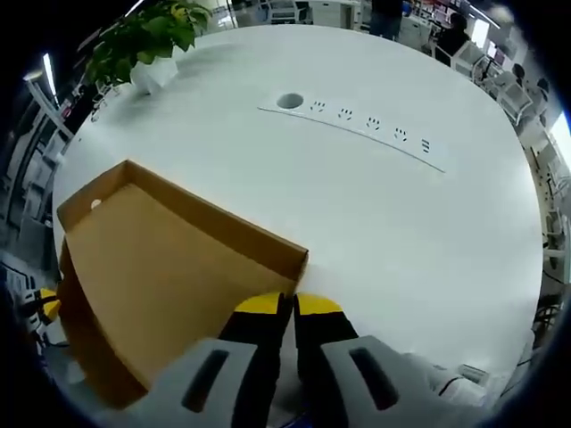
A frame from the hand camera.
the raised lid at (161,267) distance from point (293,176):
7.1 in
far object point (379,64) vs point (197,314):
point (379,64)
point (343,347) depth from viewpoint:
2.2 in
